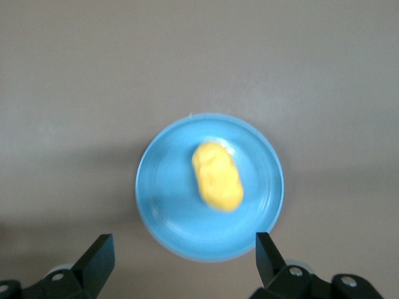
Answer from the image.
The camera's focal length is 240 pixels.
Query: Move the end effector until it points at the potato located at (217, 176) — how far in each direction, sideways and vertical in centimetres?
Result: 3.2 cm right and 1.1 cm up, roughly.
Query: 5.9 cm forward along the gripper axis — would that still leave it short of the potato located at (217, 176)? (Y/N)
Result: Y
